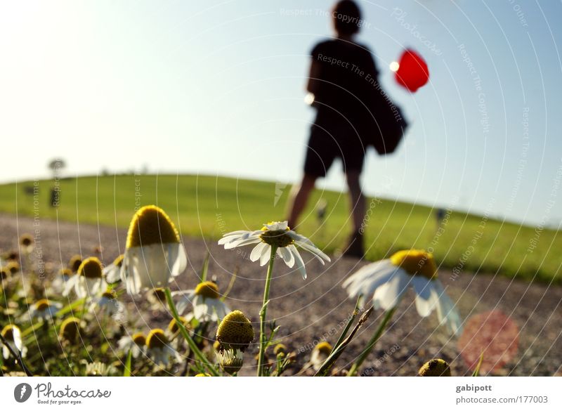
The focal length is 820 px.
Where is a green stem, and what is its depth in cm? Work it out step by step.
Position in the image: (263, 312)
Edges: (258, 376), (272, 245)
Size in the image = √((272 − 258)² + (376 − 245)²) = 132 px
Actual size ≈ 2.8 cm
Depth = focal length × actual size / size in the image = 820 × 2.8 / 132 = 17.4 cm
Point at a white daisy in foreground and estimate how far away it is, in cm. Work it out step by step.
Position in the image: (400, 280)
Edges: (358, 270), (454, 304)
Size in the image = √((454 − 358)² + (304 − 270)²) = 102 px
Actual size ≈ 2.0 cm
Depth = focal length × actual size / size in the image = 820 × 2.0 / 102 = 16.1 cm
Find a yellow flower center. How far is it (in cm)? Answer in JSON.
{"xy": [151, 227], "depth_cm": 17.4}
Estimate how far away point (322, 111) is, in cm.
23.0
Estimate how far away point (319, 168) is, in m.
0.235
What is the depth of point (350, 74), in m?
0.230
